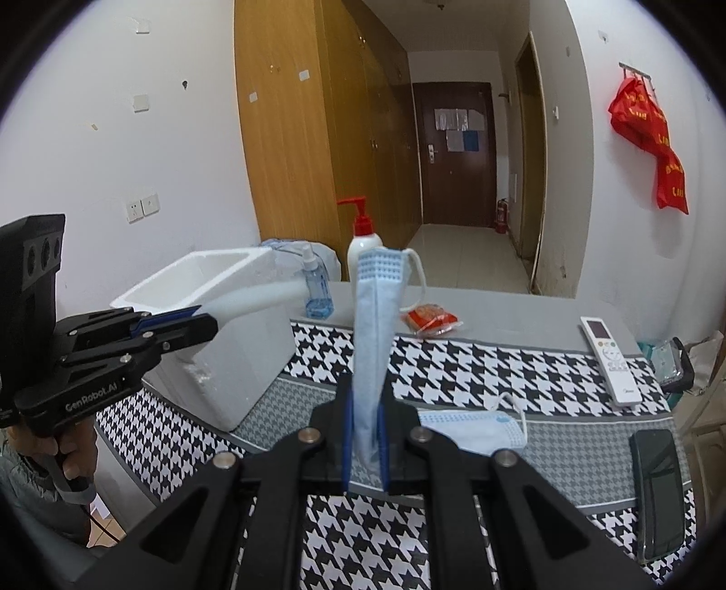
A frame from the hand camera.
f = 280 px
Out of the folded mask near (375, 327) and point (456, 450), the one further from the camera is the folded mask near (375, 327).
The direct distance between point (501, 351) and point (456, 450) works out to 0.329 m.
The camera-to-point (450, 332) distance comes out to 0.406 m.
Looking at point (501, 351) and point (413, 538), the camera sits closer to point (413, 538).
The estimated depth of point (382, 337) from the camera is 0.102 m.
